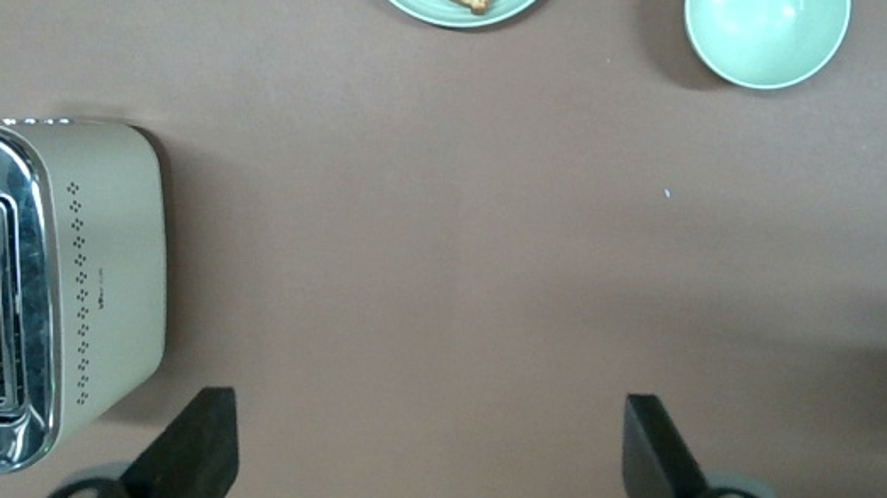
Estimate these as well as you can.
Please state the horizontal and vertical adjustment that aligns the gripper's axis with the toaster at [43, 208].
28.5 centimeters to the left; 1.8 centimeters up.

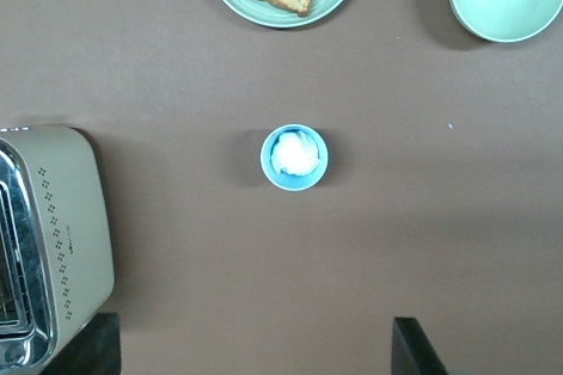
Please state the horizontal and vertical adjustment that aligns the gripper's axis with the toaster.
25.3 centimeters to the left; 1.2 centimeters up.

